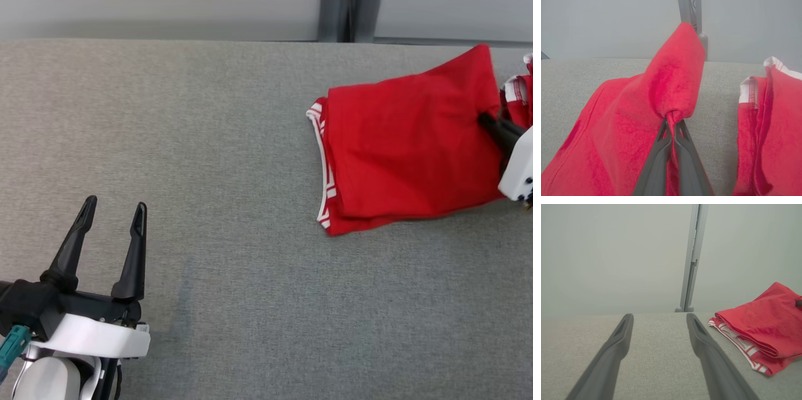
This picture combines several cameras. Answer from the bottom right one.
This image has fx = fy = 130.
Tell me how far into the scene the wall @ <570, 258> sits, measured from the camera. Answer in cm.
50.7 cm
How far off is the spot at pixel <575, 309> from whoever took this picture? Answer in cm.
61.2 cm
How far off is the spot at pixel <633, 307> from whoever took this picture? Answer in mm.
683 mm
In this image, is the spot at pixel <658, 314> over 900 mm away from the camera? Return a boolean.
false
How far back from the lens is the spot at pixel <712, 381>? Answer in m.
0.063 m
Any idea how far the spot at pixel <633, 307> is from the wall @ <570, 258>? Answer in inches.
13.6 in
